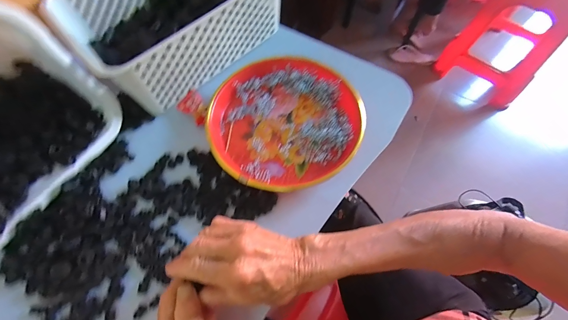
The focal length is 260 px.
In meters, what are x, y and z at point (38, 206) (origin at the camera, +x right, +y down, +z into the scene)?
(-0.309, 0.058, 0.330)

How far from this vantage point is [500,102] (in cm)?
129.5

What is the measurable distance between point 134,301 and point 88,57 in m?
0.387

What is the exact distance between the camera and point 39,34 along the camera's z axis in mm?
287

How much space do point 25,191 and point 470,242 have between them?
1.712 ft

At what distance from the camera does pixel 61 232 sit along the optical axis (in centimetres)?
31.7

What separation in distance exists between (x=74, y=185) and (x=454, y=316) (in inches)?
21.63

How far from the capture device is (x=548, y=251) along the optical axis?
0.225 metres

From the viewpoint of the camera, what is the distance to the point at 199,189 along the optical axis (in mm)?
357

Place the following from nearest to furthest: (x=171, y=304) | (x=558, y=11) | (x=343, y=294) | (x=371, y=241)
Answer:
(x=171, y=304), (x=371, y=241), (x=343, y=294), (x=558, y=11)

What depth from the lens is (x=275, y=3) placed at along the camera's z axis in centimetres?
42.8

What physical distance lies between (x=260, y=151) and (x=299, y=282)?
0.182m

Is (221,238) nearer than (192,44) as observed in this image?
Yes

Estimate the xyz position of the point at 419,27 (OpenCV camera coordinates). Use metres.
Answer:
(0.795, -0.780, 1.548)

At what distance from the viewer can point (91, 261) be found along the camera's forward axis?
0.307m

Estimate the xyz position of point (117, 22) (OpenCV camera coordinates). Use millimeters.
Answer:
(-280, -233, 444)

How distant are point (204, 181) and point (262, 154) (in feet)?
0.285

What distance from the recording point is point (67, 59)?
1.024ft

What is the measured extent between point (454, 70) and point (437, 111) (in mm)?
226

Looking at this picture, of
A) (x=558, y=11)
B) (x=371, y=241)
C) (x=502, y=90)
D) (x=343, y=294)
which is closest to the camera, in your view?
(x=371, y=241)

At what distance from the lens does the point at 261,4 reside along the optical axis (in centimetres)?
39.9

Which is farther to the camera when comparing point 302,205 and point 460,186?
point 460,186

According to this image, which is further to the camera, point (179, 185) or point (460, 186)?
point (460, 186)
